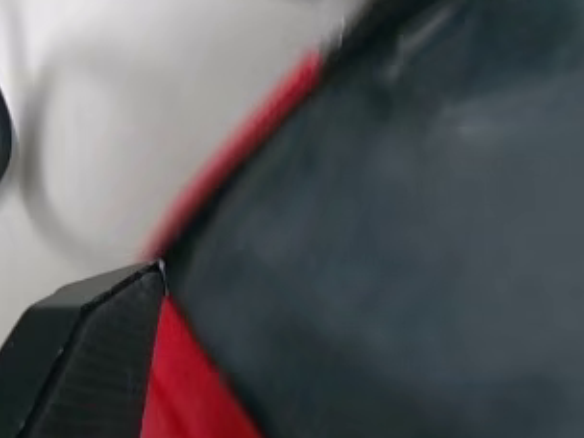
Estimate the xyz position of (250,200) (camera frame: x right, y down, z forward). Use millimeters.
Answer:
(-7, -3, 136)

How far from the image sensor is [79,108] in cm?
19.6

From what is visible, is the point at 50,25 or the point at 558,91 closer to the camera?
the point at 558,91

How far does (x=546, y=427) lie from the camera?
0.328 feet

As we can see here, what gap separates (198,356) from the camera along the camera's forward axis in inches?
4.69

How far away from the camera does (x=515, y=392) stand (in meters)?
0.103

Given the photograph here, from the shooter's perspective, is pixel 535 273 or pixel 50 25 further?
pixel 50 25

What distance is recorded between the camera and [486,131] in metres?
0.125

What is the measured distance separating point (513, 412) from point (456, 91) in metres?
0.057

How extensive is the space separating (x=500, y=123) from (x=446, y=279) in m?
0.030

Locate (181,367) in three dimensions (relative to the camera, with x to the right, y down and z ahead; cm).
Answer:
(-1.7, 2.3, 11.7)

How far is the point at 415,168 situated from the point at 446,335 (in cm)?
3.0

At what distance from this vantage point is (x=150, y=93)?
0.192 metres

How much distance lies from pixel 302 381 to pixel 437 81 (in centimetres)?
5.8

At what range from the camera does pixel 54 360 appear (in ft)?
0.240

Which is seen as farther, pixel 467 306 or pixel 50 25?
pixel 50 25

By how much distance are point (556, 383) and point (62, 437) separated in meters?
0.066

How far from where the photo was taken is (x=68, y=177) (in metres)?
0.185

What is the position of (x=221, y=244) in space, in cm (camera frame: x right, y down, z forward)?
(-1.2, 0.5, 13.4)

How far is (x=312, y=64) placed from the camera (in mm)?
156
